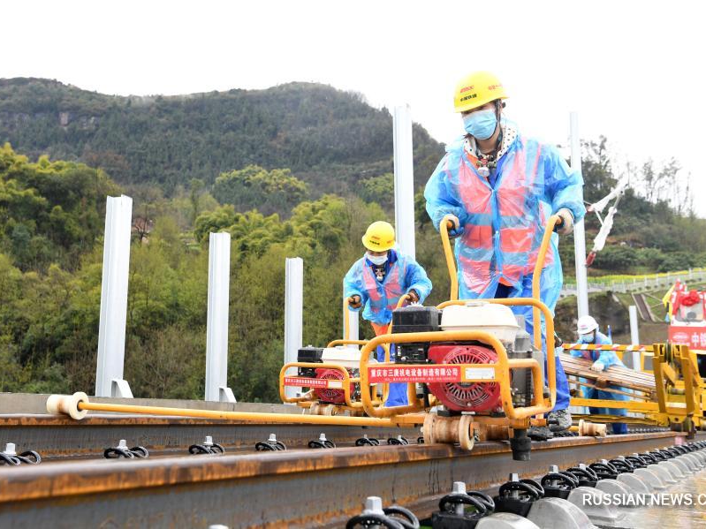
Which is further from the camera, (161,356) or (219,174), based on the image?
(219,174)

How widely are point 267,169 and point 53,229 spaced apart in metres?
43.0

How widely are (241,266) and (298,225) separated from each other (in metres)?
9.60

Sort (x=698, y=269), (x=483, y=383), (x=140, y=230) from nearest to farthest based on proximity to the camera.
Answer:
(x=483, y=383)
(x=140, y=230)
(x=698, y=269)

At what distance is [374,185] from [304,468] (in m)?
49.7

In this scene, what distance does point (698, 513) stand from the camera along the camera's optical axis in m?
2.65

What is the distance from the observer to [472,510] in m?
2.72

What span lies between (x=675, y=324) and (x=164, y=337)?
1408cm

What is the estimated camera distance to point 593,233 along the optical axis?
65.7 metres

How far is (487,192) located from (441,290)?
2174 centimetres

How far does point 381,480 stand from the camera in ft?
7.76

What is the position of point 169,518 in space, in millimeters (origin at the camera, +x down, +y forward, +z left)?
(585, 1512, 422)

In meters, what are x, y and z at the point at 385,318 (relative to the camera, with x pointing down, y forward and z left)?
(0.62, 7.53, -0.37)

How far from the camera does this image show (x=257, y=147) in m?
75.9

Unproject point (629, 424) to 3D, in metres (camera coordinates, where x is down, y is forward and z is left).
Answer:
(2.36, 9.75, -4.08)

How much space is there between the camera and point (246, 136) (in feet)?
254

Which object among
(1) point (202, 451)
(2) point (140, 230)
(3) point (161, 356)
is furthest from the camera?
(2) point (140, 230)

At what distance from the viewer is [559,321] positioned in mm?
45127

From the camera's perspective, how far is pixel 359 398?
20.5 ft

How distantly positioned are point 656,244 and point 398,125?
6155 cm

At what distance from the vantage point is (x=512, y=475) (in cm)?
265

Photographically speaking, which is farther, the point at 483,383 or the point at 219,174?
the point at 219,174
